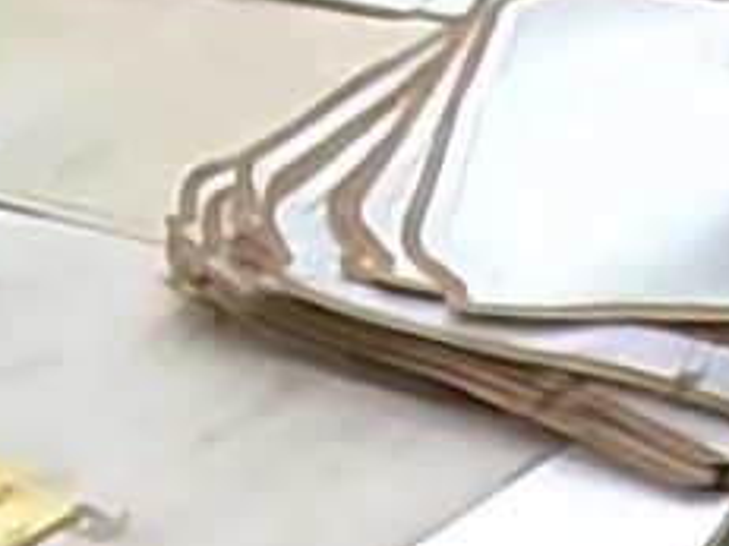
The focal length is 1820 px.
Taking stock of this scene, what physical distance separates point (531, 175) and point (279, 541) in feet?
0.922

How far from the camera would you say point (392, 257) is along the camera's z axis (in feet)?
2.800

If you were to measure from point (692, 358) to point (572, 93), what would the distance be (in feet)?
0.833

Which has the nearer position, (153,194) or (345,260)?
(345,260)

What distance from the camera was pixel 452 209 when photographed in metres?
0.889

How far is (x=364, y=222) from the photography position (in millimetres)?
885

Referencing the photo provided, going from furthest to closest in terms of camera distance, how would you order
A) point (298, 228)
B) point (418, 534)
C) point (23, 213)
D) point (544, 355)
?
point (23, 213)
point (298, 228)
point (544, 355)
point (418, 534)

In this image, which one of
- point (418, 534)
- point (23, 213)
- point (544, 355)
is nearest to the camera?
point (418, 534)

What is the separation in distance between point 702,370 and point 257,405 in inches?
7.79

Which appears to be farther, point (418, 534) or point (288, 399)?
point (288, 399)

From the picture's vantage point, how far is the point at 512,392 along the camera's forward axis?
77.9 cm

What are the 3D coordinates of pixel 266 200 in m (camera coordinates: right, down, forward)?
(-0.049, -0.036, 0.909)

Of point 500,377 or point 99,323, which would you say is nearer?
point 500,377

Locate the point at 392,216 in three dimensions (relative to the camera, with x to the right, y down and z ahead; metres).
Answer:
(0.014, -0.028, 0.891)

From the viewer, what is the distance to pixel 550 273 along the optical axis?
2.714 ft

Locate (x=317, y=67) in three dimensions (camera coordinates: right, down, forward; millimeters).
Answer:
(-31, -134, 1191)

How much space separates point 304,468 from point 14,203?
331 mm

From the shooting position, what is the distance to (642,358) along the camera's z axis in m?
0.778

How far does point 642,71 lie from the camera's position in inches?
39.82

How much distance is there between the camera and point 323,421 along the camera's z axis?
0.792 metres

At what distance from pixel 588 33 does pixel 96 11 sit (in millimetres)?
379

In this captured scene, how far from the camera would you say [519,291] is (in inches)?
32.29

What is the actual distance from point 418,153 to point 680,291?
0.193 metres
